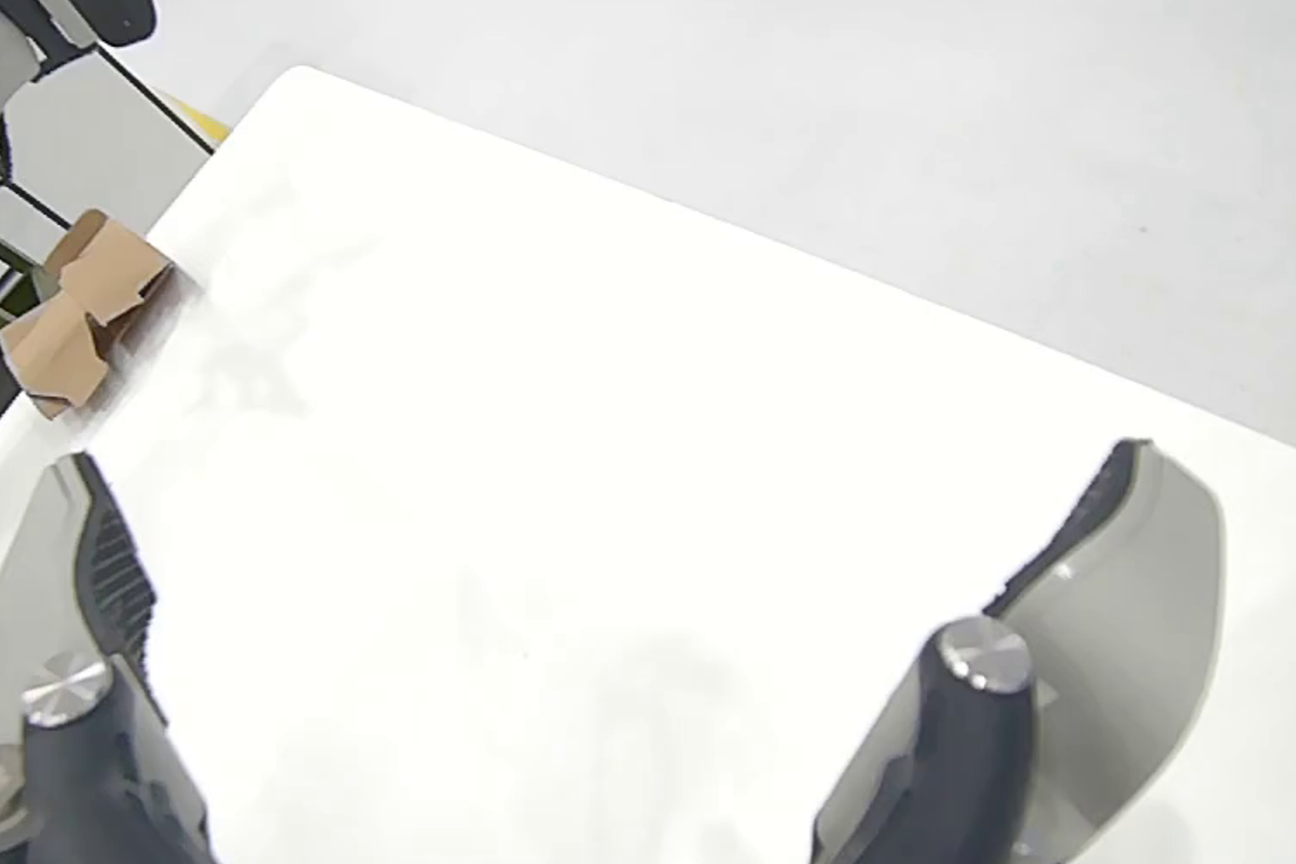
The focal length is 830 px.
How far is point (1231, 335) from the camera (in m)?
0.807
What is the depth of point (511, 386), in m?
0.417
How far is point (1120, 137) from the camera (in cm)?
97.2
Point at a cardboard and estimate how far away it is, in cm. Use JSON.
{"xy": [106, 270], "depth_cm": 65.2}
